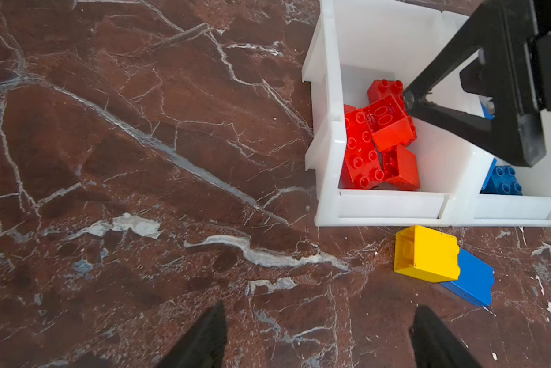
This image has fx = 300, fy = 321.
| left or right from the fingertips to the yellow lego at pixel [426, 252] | Right |
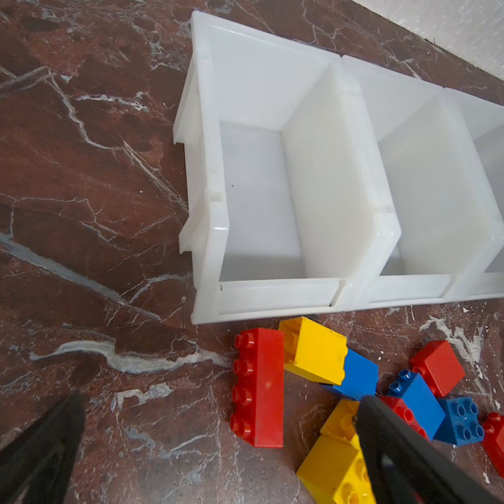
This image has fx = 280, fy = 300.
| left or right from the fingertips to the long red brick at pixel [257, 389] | Right |
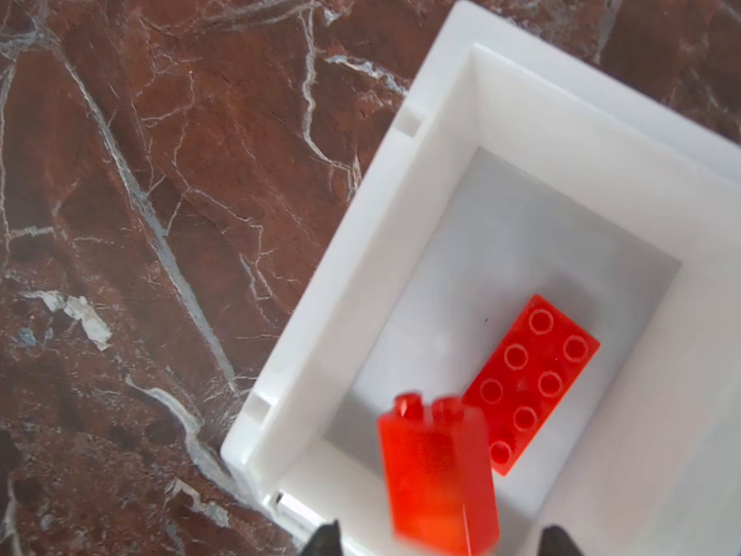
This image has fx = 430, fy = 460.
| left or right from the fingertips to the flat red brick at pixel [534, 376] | Right |
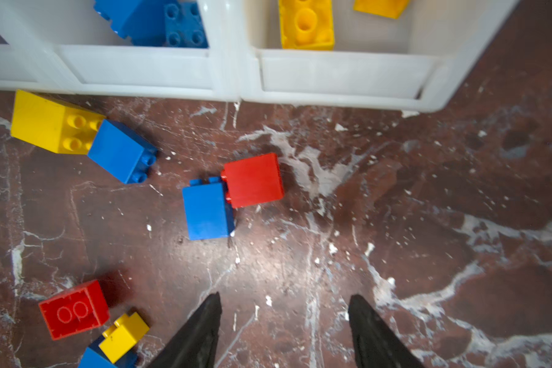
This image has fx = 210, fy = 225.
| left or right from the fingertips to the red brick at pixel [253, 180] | Left |
